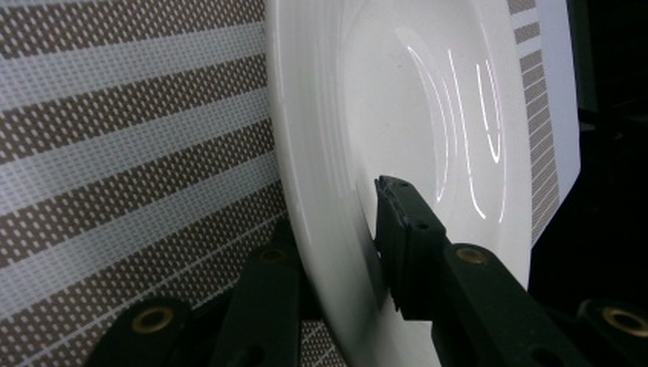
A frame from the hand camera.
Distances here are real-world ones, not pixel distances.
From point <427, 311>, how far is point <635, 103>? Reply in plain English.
Somewhere around 175.7 cm.
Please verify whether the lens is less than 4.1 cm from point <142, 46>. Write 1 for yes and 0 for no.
0
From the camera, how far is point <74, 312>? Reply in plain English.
Estimated at 8.6 cm.
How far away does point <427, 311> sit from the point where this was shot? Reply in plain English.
7.7 cm, roughly.
